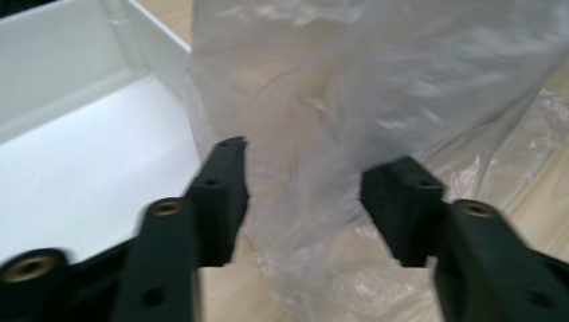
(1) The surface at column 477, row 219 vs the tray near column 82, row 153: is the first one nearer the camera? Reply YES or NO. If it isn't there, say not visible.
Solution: YES.
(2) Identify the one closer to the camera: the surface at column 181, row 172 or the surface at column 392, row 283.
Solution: surface at column 392, row 283
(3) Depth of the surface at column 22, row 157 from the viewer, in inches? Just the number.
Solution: 9.9
